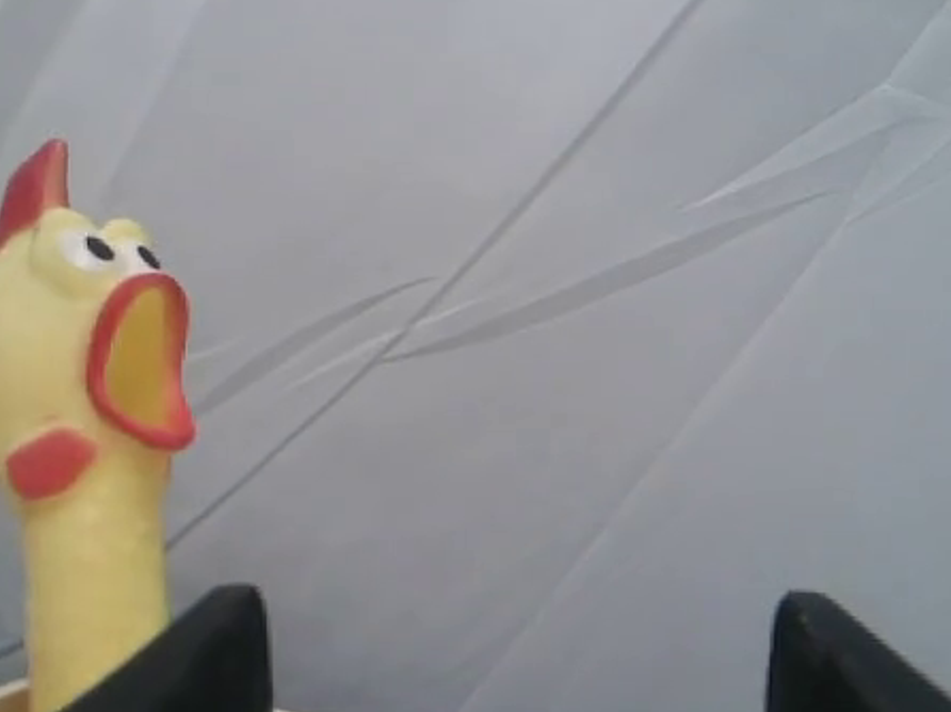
<question>What planar nudge makes the fingers point straight at the long yellow rubber chicken?</question>
<answer>3.5 inches left / 0.2 inches up.</answer>
<question>For this image, determine the depth of the long yellow rubber chicken.</question>
<answer>Approx. 8.2 inches.</answer>
